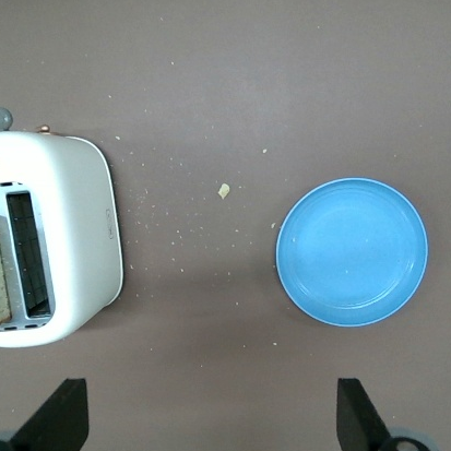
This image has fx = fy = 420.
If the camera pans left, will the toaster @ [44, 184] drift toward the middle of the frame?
yes

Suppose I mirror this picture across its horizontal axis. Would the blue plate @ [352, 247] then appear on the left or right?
right

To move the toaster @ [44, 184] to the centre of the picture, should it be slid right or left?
right

